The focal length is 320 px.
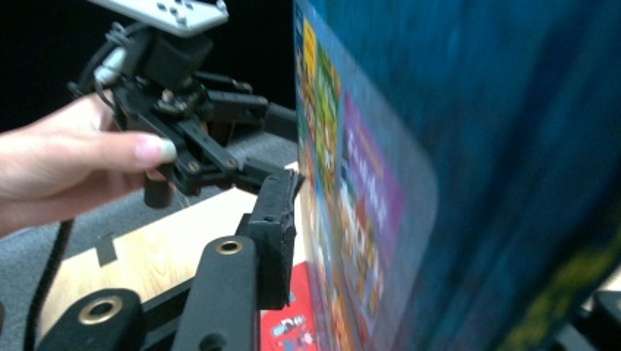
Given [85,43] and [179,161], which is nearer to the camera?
[179,161]

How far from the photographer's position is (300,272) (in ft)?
1.088

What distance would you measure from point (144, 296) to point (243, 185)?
0.256 meters

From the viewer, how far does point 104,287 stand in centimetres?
37.1

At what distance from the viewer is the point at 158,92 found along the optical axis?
0.203 metres

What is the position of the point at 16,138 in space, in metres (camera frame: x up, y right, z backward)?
(0.021, -0.168, -0.181)

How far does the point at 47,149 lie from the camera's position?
179 mm

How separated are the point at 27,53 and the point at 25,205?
1.081 metres

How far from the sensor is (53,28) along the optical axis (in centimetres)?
95.5

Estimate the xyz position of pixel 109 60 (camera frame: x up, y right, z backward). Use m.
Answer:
(0.067, -0.118, -0.185)

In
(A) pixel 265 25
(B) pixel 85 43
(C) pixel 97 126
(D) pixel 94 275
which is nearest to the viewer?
(C) pixel 97 126

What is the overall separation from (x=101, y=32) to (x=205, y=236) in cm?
97.8

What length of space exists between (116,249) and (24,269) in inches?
46.52

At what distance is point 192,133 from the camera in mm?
194

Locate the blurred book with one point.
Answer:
(476,183)

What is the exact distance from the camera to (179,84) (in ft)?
0.657

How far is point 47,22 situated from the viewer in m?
0.941

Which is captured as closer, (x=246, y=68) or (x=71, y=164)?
(x=71, y=164)
